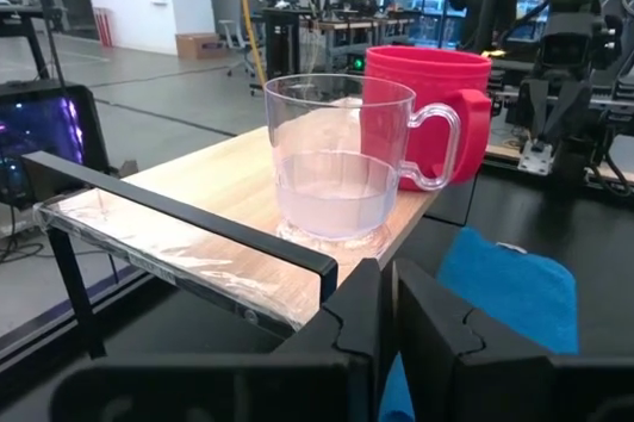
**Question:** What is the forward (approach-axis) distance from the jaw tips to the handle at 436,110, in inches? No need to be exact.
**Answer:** About 4 inches, forward only.

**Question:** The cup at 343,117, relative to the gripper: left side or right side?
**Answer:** The cup at 343,117? left.

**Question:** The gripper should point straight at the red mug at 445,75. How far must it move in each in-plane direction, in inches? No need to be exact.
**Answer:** Approximately 2 inches right and 2 inches up.

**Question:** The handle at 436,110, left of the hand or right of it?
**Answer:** The answer is right.

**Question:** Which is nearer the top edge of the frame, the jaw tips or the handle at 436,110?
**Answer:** The handle at 436,110 is closer to the top edge than the jaw tips.

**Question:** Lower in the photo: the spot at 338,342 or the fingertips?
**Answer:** The spot at 338,342 is lower in the photo.

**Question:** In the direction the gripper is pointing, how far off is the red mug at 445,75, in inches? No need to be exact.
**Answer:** It's 6 inches.

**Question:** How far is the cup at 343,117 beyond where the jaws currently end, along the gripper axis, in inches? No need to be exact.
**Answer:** 3 inches from the fingertips.

